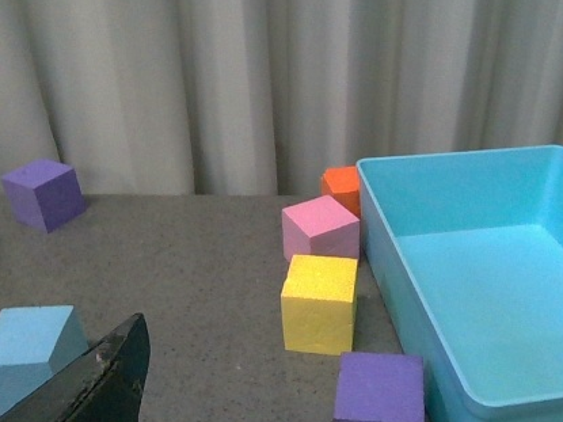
Input: What's the minimum gripper opening that fits around the yellow cube (millimetres)? Digits only.
Output: 59
Input: depth check: the blue bin at [499, 251] vs the yellow cube, which is farther
Output: blue bin
